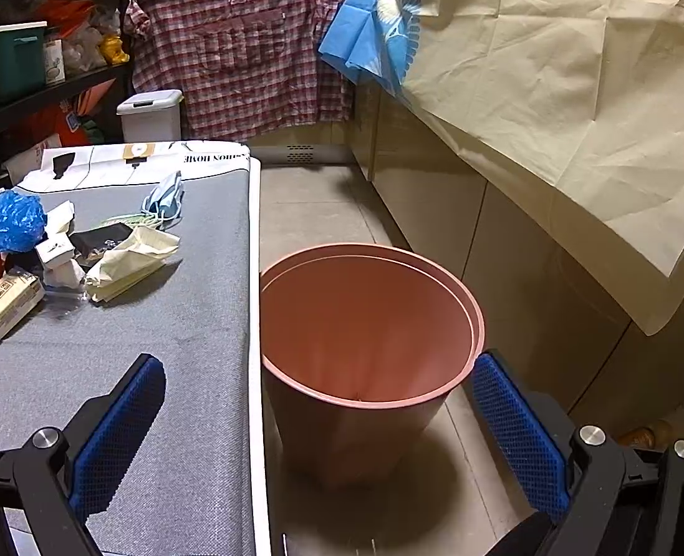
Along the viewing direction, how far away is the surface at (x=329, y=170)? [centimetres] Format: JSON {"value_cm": 144.4}
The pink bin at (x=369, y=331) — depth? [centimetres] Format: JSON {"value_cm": 53.8}
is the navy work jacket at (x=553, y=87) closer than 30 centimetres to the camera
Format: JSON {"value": null}
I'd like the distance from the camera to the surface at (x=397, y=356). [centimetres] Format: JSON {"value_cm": 53.6}
